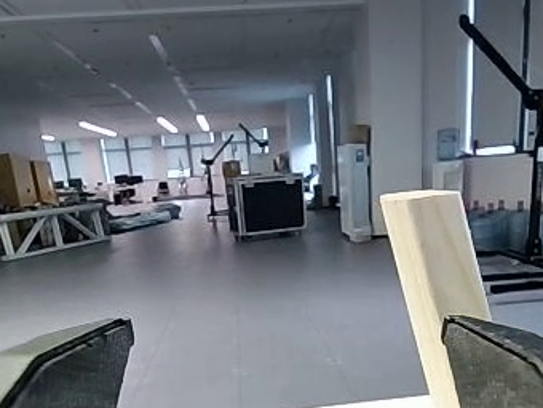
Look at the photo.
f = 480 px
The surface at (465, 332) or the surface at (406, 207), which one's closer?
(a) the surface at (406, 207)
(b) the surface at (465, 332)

b

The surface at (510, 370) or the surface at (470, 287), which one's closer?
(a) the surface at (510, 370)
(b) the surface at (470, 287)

a

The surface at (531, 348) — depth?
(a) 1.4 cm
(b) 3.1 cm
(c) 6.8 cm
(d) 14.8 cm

c

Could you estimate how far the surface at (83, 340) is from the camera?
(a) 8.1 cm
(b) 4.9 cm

a

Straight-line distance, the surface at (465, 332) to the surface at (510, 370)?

1.6 cm

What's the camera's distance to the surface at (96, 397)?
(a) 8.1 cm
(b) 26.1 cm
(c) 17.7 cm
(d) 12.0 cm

a

